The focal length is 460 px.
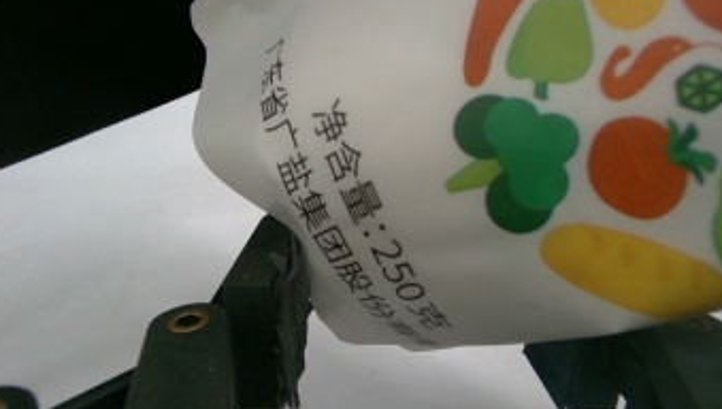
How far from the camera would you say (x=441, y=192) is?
0.064 metres

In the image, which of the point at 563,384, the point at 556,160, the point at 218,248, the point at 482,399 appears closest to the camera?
the point at 556,160

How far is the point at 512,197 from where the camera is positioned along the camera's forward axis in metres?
0.060

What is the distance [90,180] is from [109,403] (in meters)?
0.288

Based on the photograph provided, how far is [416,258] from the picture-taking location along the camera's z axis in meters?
0.070

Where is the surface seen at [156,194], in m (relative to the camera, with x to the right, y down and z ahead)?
(-0.124, -0.006, 0.283)

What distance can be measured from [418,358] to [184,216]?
0.525ft

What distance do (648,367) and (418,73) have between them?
50mm

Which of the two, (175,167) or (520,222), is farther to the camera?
(175,167)

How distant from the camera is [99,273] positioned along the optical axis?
227 millimetres

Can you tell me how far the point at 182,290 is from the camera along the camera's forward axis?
211mm

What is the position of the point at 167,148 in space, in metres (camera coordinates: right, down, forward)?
(-0.139, -0.041, 0.336)

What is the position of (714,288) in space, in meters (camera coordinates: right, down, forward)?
(0.044, 0.010, 0.056)

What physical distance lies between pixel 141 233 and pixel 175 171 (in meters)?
0.065

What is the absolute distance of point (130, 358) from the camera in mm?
182

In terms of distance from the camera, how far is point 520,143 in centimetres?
5.8

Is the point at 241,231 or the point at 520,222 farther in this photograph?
the point at 241,231

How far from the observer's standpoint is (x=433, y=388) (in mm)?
156

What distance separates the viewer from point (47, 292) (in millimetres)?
219

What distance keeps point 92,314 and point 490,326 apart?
194 millimetres

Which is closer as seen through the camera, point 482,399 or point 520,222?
point 520,222

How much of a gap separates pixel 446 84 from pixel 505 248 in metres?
0.024

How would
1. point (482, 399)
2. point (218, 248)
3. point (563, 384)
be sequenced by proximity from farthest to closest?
point (218, 248) > point (482, 399) > point (563, 384)
